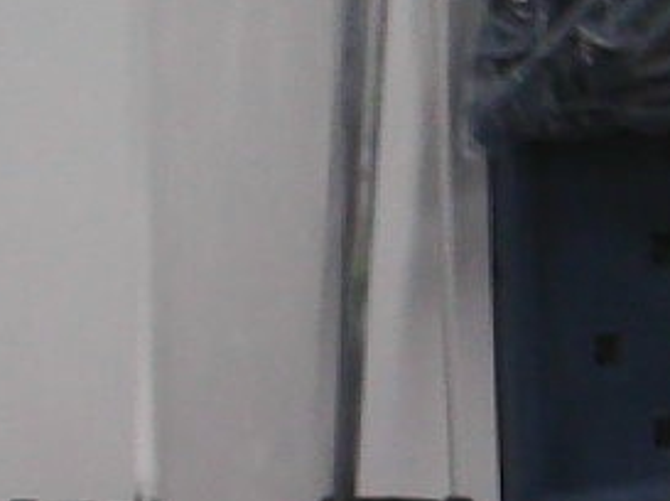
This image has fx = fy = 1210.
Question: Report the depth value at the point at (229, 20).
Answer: 9.6 cm.

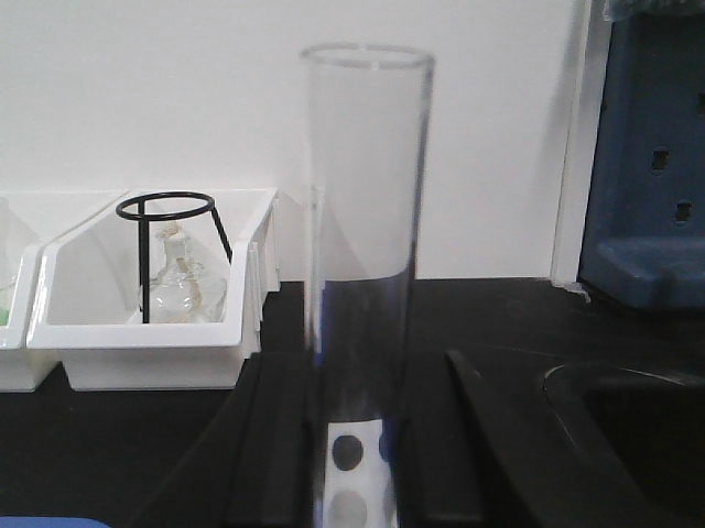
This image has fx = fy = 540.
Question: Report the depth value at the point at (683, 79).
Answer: 53.2 cm.

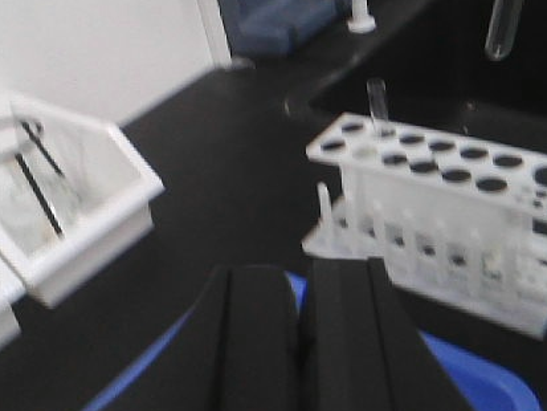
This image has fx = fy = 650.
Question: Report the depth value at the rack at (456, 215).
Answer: 51.9 cm.

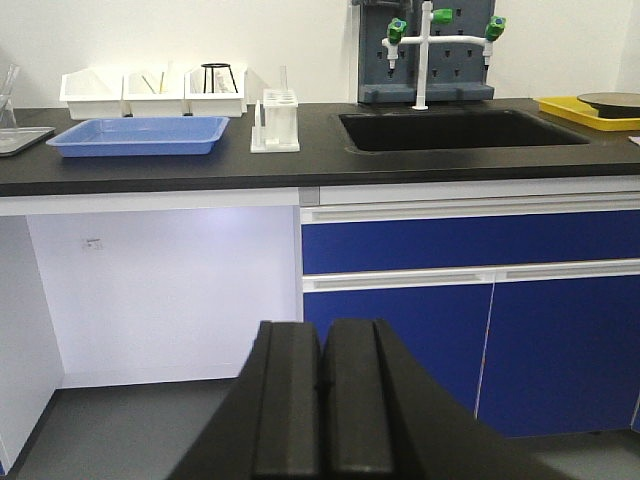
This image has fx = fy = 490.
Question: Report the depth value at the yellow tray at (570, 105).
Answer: 134.3 cm.

